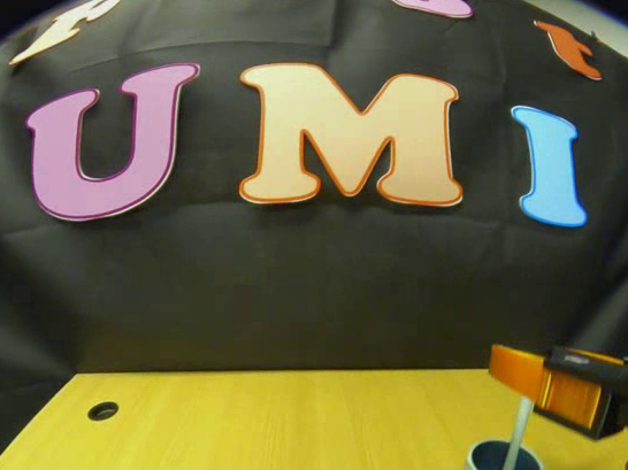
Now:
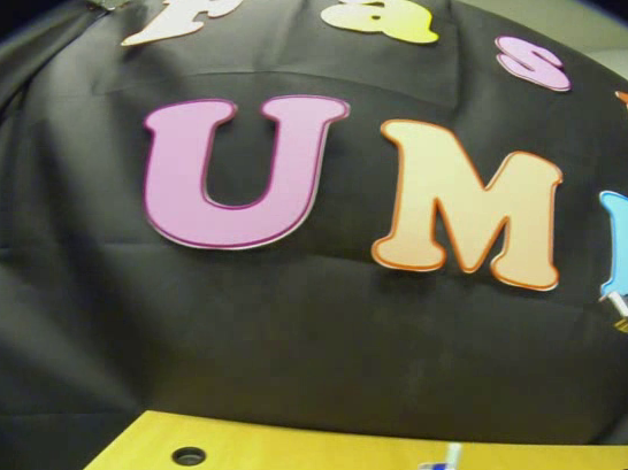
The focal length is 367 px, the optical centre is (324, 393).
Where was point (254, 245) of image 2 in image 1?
[129, 207]
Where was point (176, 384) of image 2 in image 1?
[94, 347]
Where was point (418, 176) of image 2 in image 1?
[281, 112]
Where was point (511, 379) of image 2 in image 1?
[422, 302]
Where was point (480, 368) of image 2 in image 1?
[383, 292]
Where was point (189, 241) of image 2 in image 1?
[74, 216]
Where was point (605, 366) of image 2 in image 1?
[542, 277]
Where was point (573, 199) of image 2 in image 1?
[474, 115]
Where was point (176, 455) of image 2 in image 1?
[93, 412]
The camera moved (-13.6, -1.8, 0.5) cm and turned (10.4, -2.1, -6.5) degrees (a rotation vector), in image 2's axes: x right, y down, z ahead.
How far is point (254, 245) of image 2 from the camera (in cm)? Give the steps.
Same point in image 1: (129, 207)
Lens distortion: too large to triangulate
Depth by eye: about 47.9 cm
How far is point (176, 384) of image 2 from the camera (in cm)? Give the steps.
Same point in image 1: (94, 347)
Lens distortion: too large to triangulate
Depth by eye: about 58.0 cm
